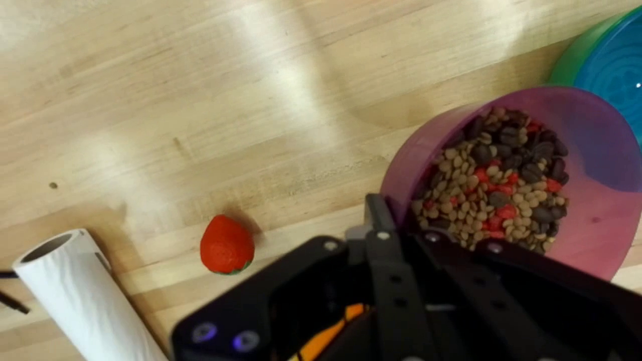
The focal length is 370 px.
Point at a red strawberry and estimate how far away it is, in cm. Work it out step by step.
Position in the image: (227, 245)
Edge pixels: (217, 273), (238, 221)
Span in pixels = √((238 − 217)² + (273 − 221)²) = 56 px
Physical span ≈ 4.5 cm
Depth = focal length × physical span / span in pixels = 370 × 4.5 / 56 = 29.7 cm
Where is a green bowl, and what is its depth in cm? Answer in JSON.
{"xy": [571, 65], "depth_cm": 22.6}
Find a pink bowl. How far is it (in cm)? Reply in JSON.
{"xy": [600, 235], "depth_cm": 17.8}
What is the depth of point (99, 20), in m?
0.263
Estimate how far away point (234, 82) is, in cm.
27.6
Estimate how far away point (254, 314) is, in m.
0.089
